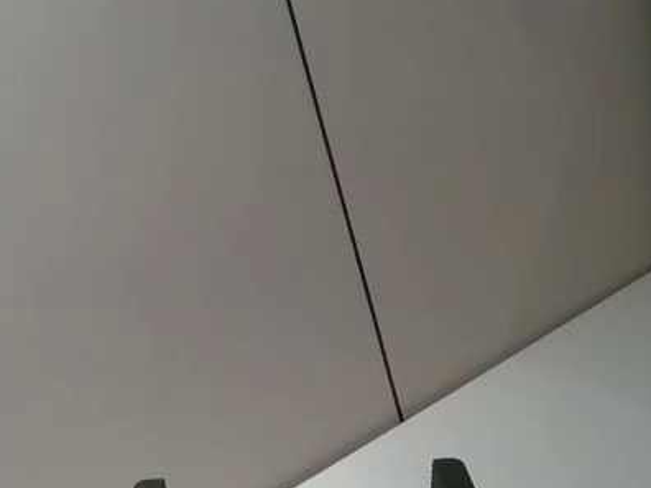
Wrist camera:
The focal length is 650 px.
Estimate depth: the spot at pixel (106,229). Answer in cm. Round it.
45 centimeters
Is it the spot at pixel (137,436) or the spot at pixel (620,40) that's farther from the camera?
the spot at pixel (620,40)
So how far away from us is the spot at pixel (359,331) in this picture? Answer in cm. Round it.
57 centimeters
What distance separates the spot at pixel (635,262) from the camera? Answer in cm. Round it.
76 centimeters
